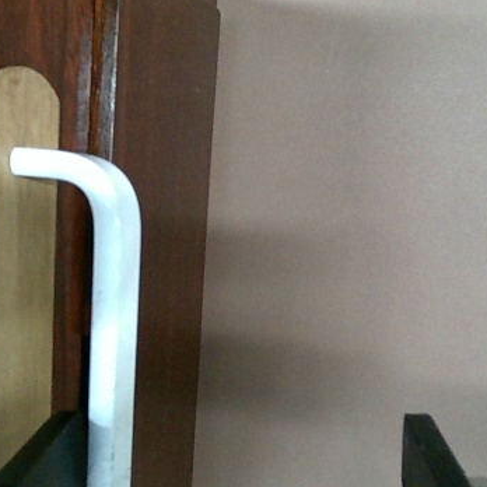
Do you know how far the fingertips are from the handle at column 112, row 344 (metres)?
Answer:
approx. 0.054 m
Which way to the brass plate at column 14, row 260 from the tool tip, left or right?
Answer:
left
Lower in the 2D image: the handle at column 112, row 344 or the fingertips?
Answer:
the fingertips
